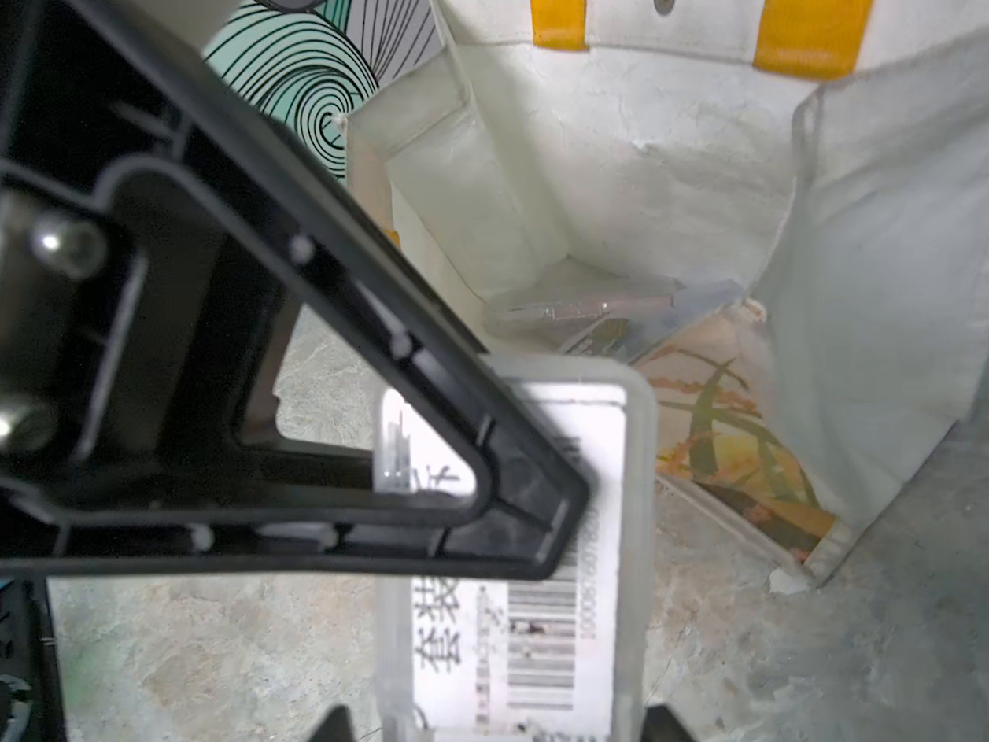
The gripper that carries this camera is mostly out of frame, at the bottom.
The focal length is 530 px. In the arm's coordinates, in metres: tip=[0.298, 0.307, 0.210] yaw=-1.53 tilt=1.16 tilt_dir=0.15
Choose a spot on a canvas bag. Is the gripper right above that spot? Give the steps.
Canvas bag: pixel (832, 190)
Where the gripper would land: (490, 738)
Error right in the picture ≈ 0.114 m
Error up in the picture ≈ 0.149 m
Picture right, in the arm's axes = (cos(yaw), sin(yaw)) = (cos(-1.53), sin(-1.53)) = (0.041, -0.999)
Picture up, in the arm's axes = (-sin(yaw), cos(yaw)) = (0.999, 0.041)
Move = error right * picture right + error up * picture up = 0.114 * (0.041, -0.999) + 0.149 * (0.999, 0.041) = (0.154, -0.108) m
New position = tip + move = (0.298, 0.307) + (0.154, -0.108) = (0.452, 0.199) m
Distance to move = sqrt(0.154^2 + (-0.108)^2) = 0.188 m
Lined up (within 0.02 m)? 0.188 >= 0.02, so no
